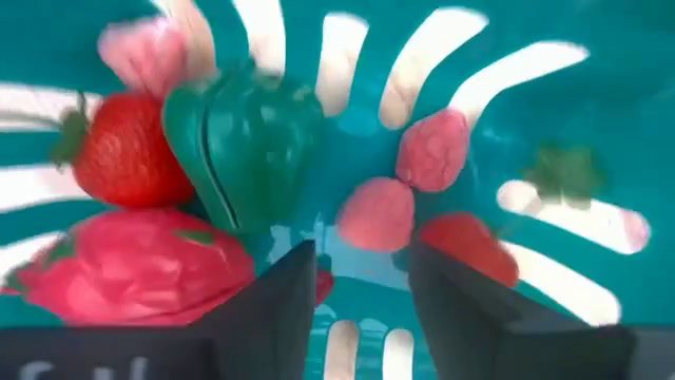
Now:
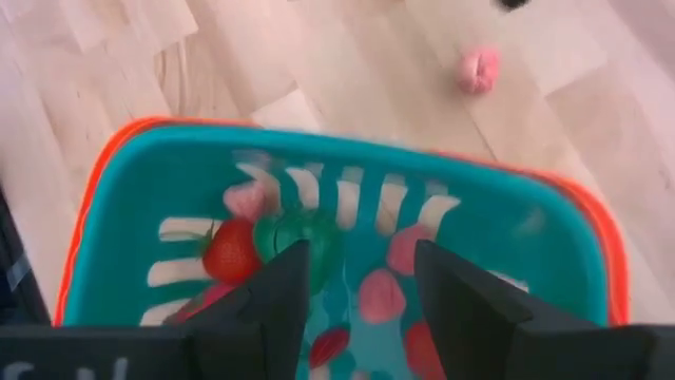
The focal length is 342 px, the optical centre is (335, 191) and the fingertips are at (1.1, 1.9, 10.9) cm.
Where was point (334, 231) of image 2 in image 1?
[317, 117]
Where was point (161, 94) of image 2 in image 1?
out of view
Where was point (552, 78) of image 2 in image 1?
out of view
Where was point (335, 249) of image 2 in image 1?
[318, 148]
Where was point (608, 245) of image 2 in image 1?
out of view
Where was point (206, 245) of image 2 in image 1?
[75, 141]
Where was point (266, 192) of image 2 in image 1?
[184, 38]
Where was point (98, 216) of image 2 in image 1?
out of view
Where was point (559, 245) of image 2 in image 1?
out of view
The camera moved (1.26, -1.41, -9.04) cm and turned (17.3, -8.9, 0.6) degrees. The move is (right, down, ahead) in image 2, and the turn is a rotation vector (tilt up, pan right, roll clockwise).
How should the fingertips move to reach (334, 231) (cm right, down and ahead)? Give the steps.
Same point in image 1: (317, 117)
Lens distortion: small
Corrected for the turn = (317, 117) rotated by (-17.3, 8.9, -0.6) degrees = (370, 222)
Disparity in x = 370 - 334 = 36 px
Pixels from centre = 370 - 335 = 35 px
Depth = (focal length * move right - pixels from centre * move ahead) / disparity = (342 * 1.26 - 35 * (-9.04)) / 36 = (430.92 - (-316.4)) / 36 = 747.32 / 36 = 20.8 cm
Right of the camera = (x - centre x) * depth / focal length = (334 - 335) * 20.8 / 342 = -0.1 cm
Down from the camera = (y - centre y) * depth / focal length = (231 - 191) * 20.8 / 342 = 2.4 cm
From the fingertips = (right, down, depth) - fingertips = (-0.1, 2.4, 20.8) - (1.1, 1.9, 10.9) = (-1.2, 0.5, 9.9) cm
Between the fingers? no
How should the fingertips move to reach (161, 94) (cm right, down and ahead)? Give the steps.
Same point in image 1: out of view, so can't triangulate
Depth by eye: about 25.5 cm
Right of the camera = (x - centre x) * depth / focal length = (161 - 335) * 25.5 / 342 = -13.0 cm
Down from the camera = (y - centre y) * depth / focal length = (94 - 191) * 25.5 / 342 = -7.2 cm
From the fingertips = (right, down, depth) - fingertips = (-13.0, -7.2, 25.5) - (1.1, 1.9, 10.9) = (-14.1, -9.1, 14.6) cm
Between the fingers? no
